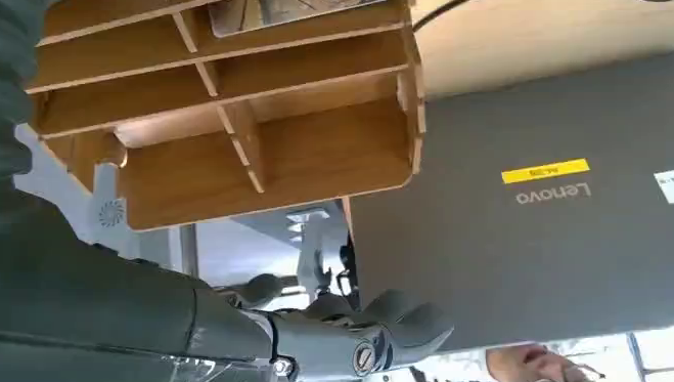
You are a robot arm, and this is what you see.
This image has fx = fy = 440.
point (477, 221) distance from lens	398 millimetres.
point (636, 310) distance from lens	338 millimetres.
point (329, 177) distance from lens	288 millimetres.
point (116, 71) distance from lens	211 millimetres.
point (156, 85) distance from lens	235 millimetres.
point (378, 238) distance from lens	406 millimetres.
